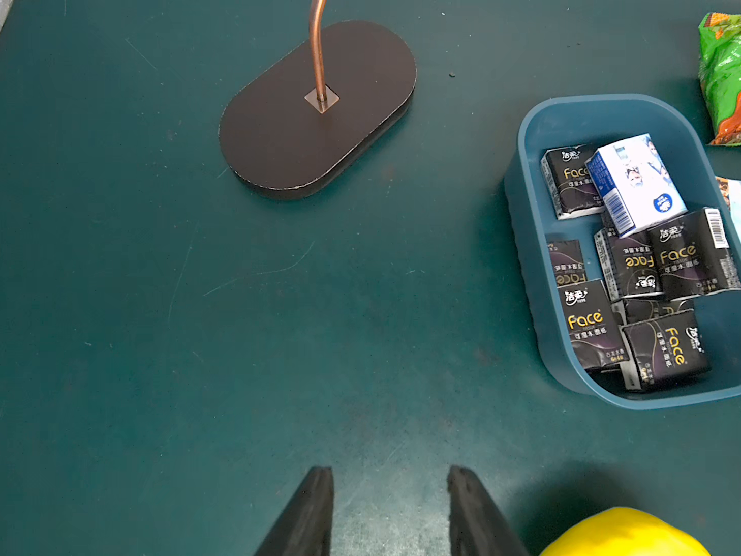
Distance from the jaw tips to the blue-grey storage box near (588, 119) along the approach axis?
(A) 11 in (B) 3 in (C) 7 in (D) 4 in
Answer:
(A)
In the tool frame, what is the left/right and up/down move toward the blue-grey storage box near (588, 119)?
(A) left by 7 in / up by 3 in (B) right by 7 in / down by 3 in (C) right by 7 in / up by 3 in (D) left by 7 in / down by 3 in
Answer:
(C)
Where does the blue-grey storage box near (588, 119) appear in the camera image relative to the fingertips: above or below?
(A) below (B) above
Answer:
(B)
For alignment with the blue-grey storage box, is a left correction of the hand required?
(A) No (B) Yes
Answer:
(A)
